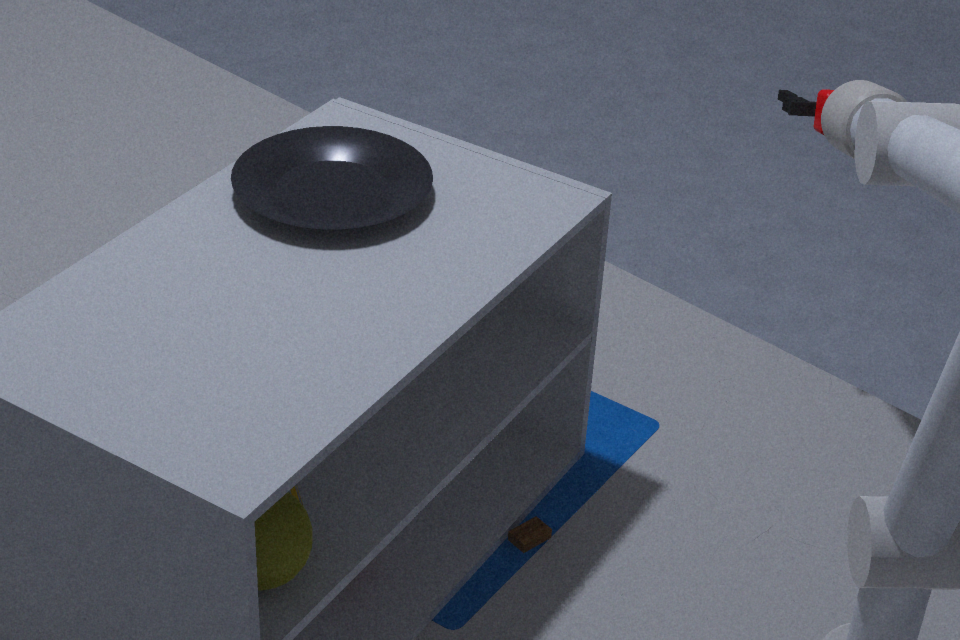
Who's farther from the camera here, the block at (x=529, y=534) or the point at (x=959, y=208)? the block at (x=529, y=534)
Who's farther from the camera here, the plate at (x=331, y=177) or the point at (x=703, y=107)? the point at (x=703, y=107)
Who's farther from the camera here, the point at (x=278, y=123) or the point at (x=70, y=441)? the point at (x=278, y=123)
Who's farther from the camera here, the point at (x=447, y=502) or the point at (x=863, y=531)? the point at (x=447, y=502)
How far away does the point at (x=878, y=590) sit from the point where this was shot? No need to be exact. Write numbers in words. four feet
